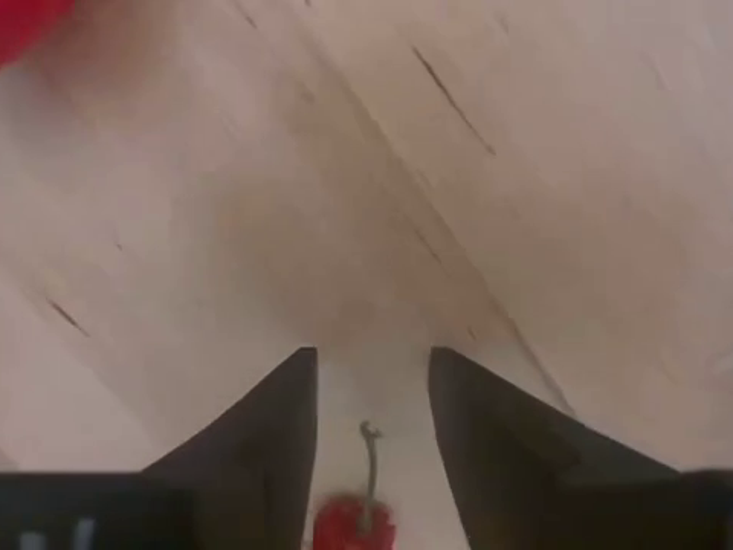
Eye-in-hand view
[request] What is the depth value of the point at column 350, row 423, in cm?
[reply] roughly 11.9 centimeters
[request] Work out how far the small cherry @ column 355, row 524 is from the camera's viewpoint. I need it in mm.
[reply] roughly 127 millimeters
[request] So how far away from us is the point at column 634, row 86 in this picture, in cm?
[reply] roughly 9.5 centimeters
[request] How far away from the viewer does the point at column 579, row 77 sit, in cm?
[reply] roughly 9.5 centimeters
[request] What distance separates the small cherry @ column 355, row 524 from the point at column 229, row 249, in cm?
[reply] roughly 7.8 centimeters
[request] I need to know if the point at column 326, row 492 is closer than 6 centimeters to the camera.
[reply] no
